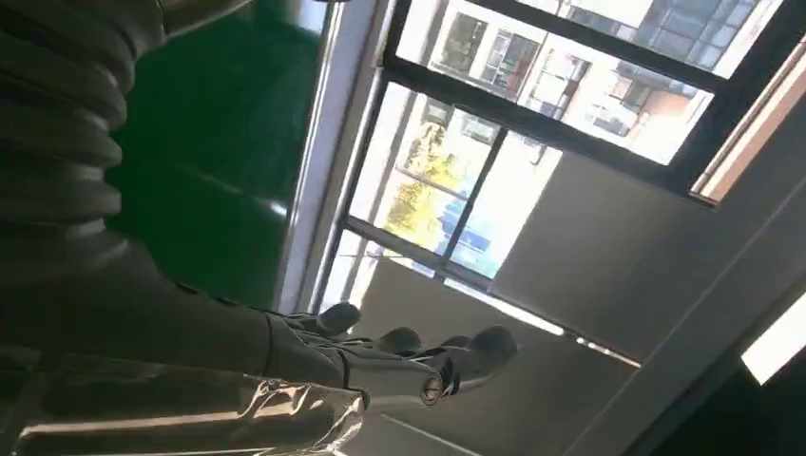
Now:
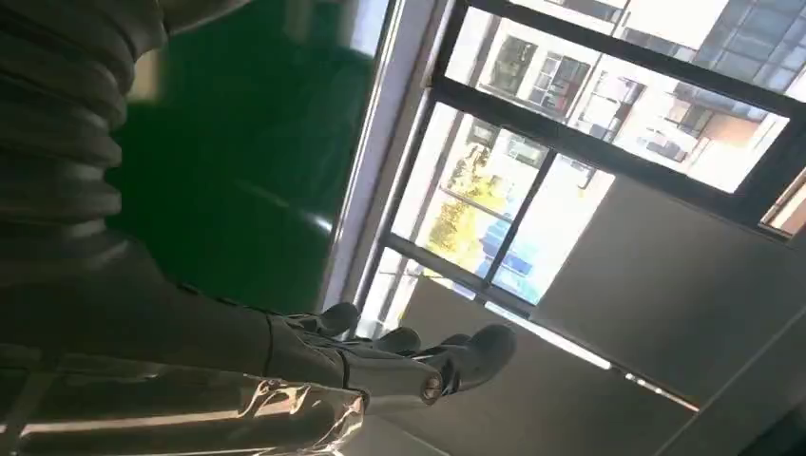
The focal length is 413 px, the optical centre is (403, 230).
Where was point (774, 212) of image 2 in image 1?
[703, 181]
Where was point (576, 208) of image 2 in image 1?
[528, 184]
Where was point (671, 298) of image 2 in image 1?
[616, 266]
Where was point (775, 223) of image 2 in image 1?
[704, 192]
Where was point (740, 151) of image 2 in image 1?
[675, 125]
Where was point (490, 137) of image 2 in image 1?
[445, 116]
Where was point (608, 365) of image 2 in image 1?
[561, 331]
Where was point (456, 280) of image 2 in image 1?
[416, 259]
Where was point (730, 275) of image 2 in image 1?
[667, 241]
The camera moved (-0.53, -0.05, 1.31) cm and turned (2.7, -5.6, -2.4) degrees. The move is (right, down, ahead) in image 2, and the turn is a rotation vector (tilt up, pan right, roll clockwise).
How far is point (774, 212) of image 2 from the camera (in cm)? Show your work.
Same point in image 1: (703, 181)
Lens distortion: small
With the camera's turn undone = (703, 181) rotated by (-2.7, 5.6, 2.4) degrees = (770, 212)
Shift in x = 770 - 774 = -4 px, too small to triangulate
Estimated depth: about 216.1 cm
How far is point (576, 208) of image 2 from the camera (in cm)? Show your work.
Same point in image 1: (528, 184)
Lens distortion: small
With the camera's turn undone = (528, 184) rotated by (-2.7, 5.6, 2.4) degrees = (574, 209)
Shift in x = 574 - 576 = -2 px, too small to triangulate
Estimated depth: about 268.8 cm
